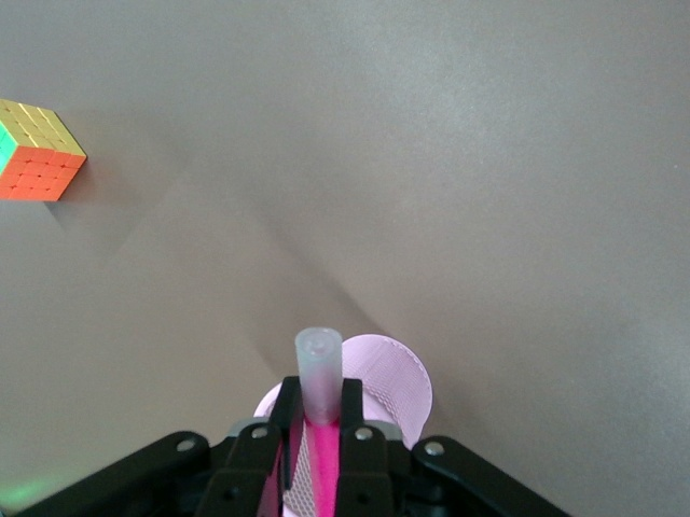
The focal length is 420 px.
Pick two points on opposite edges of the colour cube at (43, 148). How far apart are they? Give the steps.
Actual size ≈ 8.0 cm
Edge pixels: (43, 109), (43, 200)
Size in pixels = 200 - 109 = 91 px
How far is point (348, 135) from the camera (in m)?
0.29
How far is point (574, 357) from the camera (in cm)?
25.7
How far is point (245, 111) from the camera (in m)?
0.31
